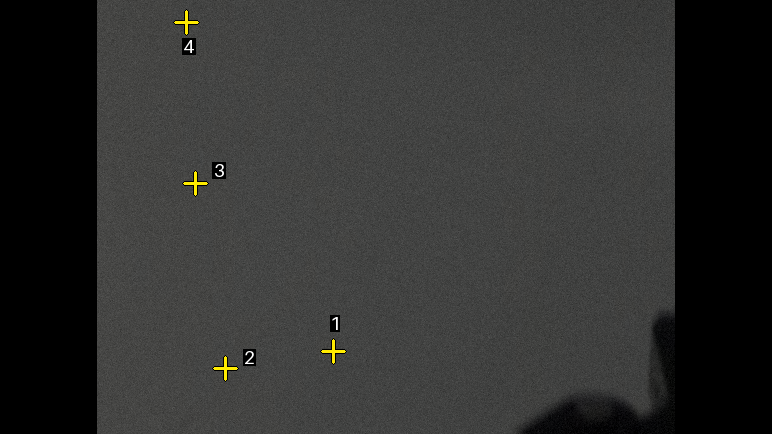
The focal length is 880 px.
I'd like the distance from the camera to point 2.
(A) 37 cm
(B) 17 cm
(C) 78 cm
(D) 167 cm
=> A
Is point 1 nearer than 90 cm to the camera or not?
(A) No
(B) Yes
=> B
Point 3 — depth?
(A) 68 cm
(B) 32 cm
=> B
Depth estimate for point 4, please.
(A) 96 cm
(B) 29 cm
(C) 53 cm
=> B
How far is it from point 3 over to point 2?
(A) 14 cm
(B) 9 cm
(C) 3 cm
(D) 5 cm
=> B
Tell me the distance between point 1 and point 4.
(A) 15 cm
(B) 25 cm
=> A
